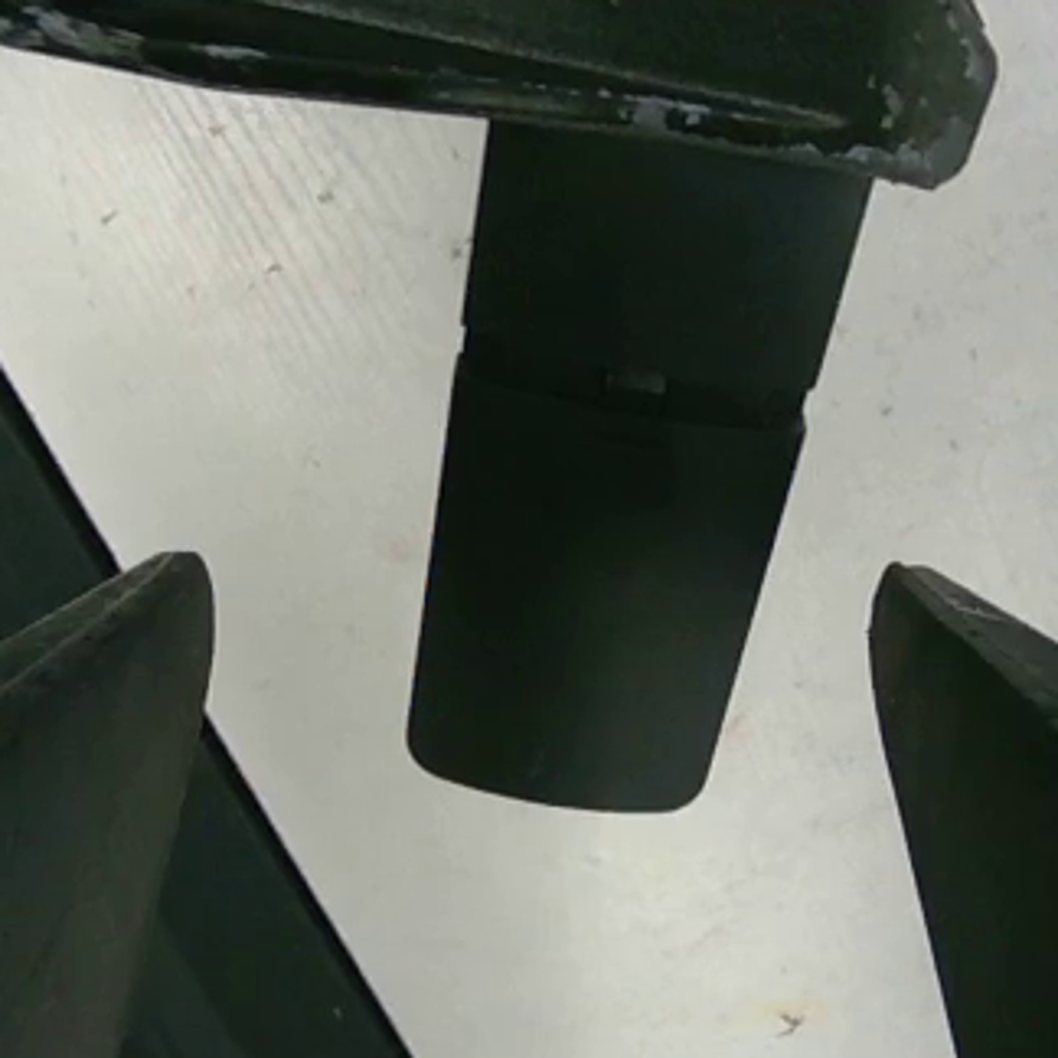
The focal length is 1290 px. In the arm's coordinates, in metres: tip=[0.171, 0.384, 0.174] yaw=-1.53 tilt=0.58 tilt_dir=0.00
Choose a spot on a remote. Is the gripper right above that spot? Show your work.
Remote: at (618, 527)
Going straight down, the gripper lands at: (535, 585)
Gap right in the picture ≈ 0.009 m
Gap up in the picture ≈ 0.012 m
Picture right, in the arm's axes = (cos(yaw), sin(yaw)) = (cos(-1.53), sin(-1.53)) = (0.041, -0.999)
Picture up, in the arm's axes = (-sin(yaw), cos(yaw)) = (0.999, 0.041)
Move = gap right × picture right + gap up × picture up = 0.009 × (0.041, -0.999) + 0.012 × (0.999, 0.041) = (0.012, -0.008) m
Goal = tip + move = (0.171, 0.384) + (0.012, -0.008) = (0.183, 0.376) m
Distance to move = √(0.012² + (-0.008)²) = 0.014 m
Lined up (within 0.02 m)? 0.014 < 0.02, so yes
